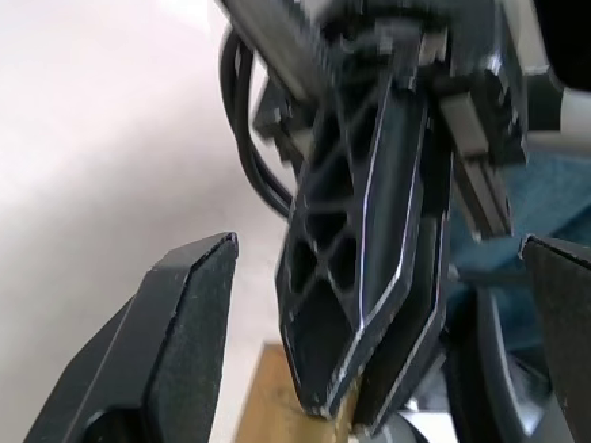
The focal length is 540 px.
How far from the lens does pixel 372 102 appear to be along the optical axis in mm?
117

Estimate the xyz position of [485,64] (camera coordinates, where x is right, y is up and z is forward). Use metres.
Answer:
(0.040, 0.033, 0.110)

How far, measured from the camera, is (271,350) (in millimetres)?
107

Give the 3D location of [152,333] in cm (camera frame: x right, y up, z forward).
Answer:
(-1.8, -1.4, 6.9)

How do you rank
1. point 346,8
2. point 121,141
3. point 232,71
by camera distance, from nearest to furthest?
point 346,8 < point 232,71 < point 121,141

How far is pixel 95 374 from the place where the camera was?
0.211 ft

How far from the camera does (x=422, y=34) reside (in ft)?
0.40

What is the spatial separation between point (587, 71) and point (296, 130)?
73 millimetres

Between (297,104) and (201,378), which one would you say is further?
(297,104)

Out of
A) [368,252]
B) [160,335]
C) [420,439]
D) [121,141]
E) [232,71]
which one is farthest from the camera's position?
[420,439]

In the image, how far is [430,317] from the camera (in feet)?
0.37

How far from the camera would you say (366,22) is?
0.428 feet

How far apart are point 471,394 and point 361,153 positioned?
1.536ft

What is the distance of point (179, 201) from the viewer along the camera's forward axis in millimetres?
368

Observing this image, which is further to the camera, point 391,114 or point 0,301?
point 0,301

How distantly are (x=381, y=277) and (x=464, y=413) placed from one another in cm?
47.8

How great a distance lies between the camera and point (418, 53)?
0.12 metres

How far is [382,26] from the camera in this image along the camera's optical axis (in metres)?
0.13

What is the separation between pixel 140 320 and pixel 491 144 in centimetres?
9.5

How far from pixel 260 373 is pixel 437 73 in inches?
2.91

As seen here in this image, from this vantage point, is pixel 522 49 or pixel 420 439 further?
pixel 420 439

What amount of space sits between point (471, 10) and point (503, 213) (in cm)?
6.3

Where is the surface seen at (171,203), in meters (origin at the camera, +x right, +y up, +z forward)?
(-0.083, 0.012, 0.363)
